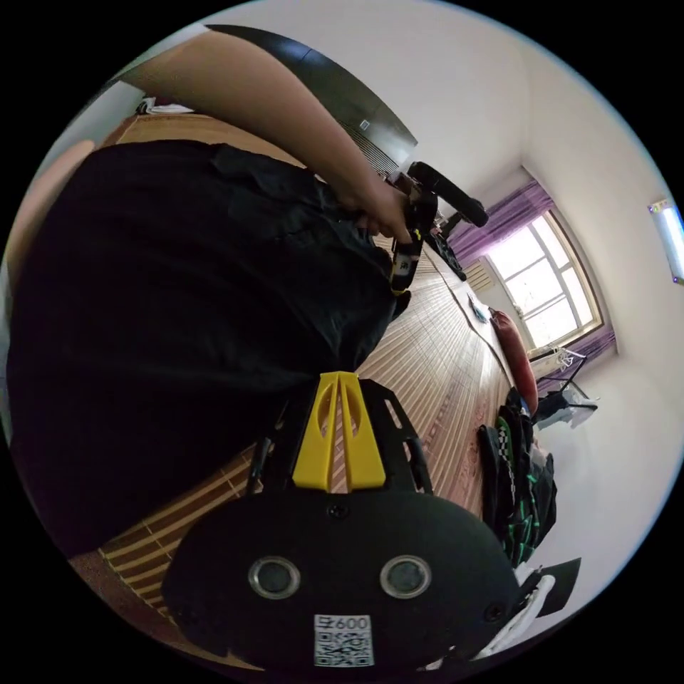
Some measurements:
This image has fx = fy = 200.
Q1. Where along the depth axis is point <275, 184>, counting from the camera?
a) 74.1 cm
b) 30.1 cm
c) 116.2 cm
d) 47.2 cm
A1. b

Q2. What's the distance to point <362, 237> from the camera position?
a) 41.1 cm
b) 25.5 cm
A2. a

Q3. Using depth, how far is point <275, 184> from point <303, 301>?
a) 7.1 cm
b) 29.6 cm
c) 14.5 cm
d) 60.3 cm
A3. b

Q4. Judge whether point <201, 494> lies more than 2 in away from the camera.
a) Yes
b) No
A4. a

